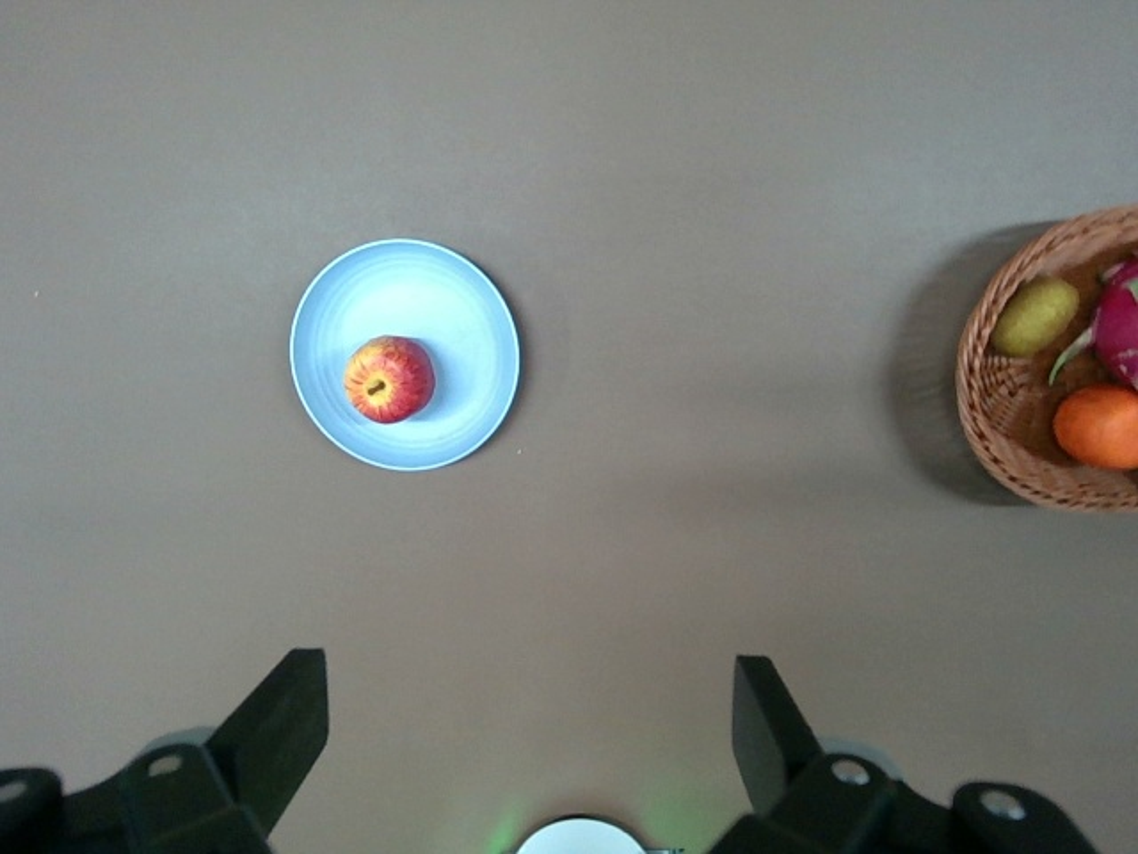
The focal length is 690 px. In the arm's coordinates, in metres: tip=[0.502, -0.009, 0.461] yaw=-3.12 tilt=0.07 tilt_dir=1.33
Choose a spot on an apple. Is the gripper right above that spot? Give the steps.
Apple: at (388, 374)
Going straight down, the gripper lands at: (572, 422)
Offset right in the image ≈ -0.146 m
Offset up in the image ≈ 0.052 m
Image right, in the arm's axes = (cos(yaw), sin(yaw)) = (cos(-3.12), sin(-3.12)) = (-1.000, -0.022)
Image up, in the arm's axes = (-sin(yaw), cos(yaw)) = (0.022, -1.000)
Move = offset right × image right + offset up × image up = -0.146 × (-1.000, -0.022) + 0.052 × (0.022, -1.000) = (0.147, -0.049) m
New position = tip + move = (0.502, -0.009) + (0.147, -0.049) = (0.649, -0.058) m
Length of the move = √(0.147² + (-0.049)²) = 0.155 m
Lined up (within 0.02 m)? 0.155 ≥ 0.02, so no
